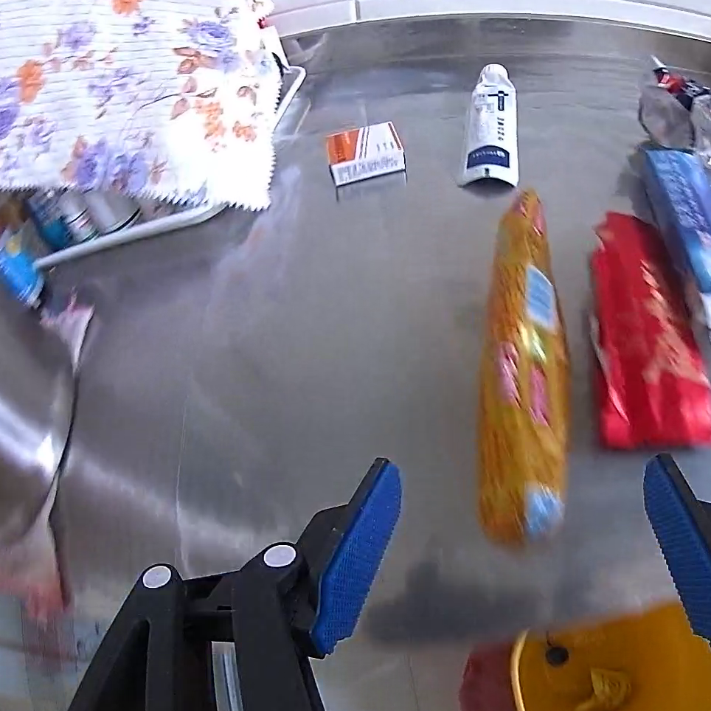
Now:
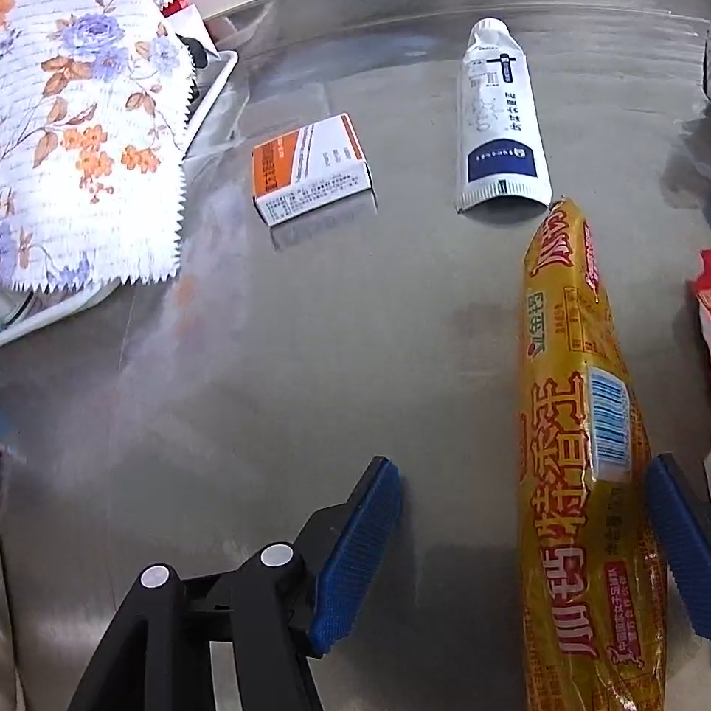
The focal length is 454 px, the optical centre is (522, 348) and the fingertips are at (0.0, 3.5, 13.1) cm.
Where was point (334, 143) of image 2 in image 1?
[383, 139]
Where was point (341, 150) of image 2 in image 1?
[388, 143]
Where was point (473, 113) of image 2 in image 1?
[474, 129]
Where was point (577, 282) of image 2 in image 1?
[529, 231]
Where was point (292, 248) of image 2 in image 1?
[347, 203]
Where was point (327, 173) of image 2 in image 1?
[379, 155]
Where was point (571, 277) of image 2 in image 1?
[525, 227]
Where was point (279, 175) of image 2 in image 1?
[347, 153]
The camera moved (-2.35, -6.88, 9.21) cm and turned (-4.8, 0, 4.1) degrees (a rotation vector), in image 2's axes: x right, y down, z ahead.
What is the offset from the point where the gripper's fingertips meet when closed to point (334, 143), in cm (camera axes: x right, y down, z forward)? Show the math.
Same point in image 1: (383, 139)
Lens distortion: too large to triangulate
Estimated depth ≈ 17.4 cm
Right of the camera ≈ -8.3 cm
Down from the camera ≈ -9.1 cm
Offset = (right, down, depth) - fingertips = (-8.3, -9.1, 17.4) - (0.0, 3.5, 13.1) = (-8.3, -12.6, 4.3) cm
Would the fingertips close on that exact spot? no
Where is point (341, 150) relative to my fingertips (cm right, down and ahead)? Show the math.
Same point in image 1: (388, 143)
Lens distortion: too large to triangulate
Estimated depth ≈ 17.1 cm
Right of the camera ≈ -7.8 cm
Down from the camera ≈ -8.5 cm
Offset = (right, down, depth) - fingertips = (-7.8, -8.5, 17.1) - (0.0, 3.5, 13.1) = (-7.8, -12.0, 4.0) cm
Would the fingertips close on that exact spot? no
